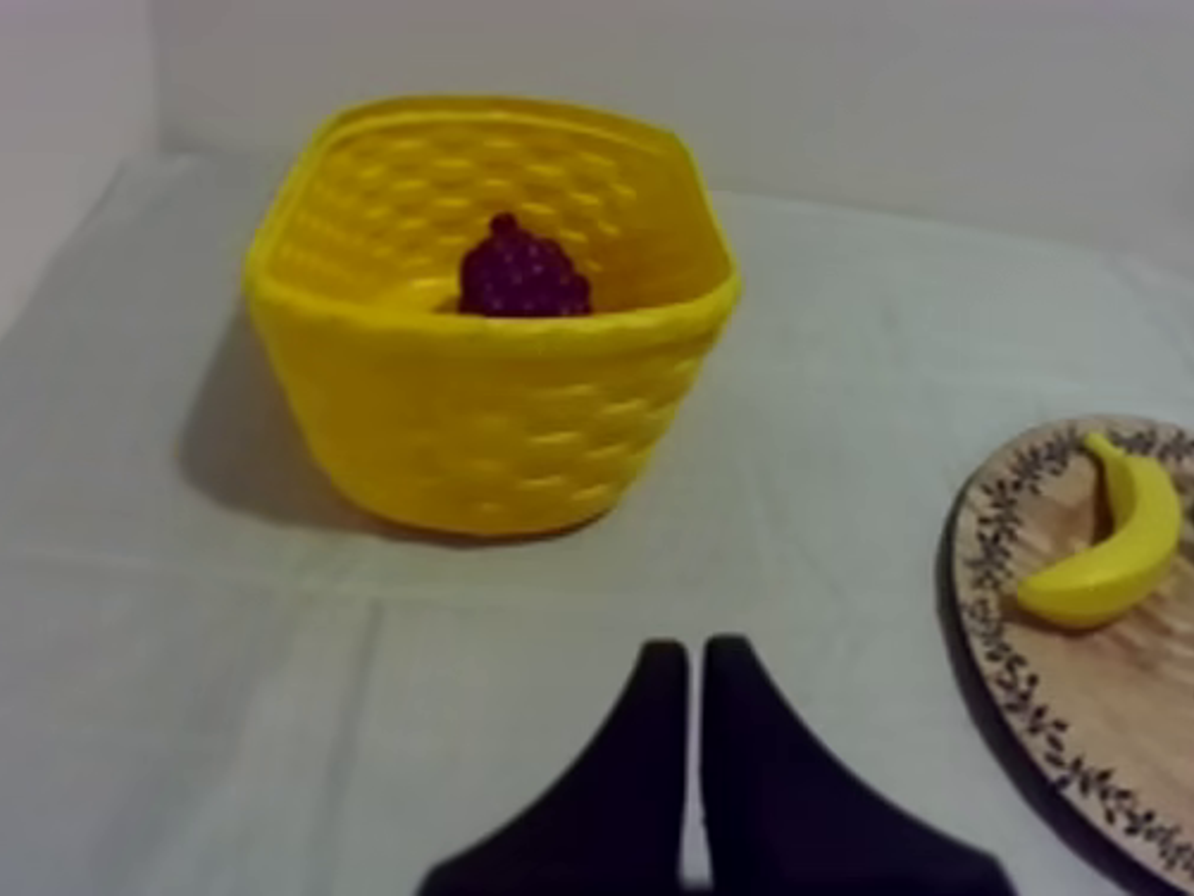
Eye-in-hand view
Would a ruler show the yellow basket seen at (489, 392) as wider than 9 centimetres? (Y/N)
Y
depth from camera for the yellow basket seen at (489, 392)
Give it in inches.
12.5 inches
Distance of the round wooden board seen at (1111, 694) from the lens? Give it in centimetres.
35.8 centimetres
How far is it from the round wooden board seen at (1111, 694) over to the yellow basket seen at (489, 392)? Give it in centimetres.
28.6 centimetres
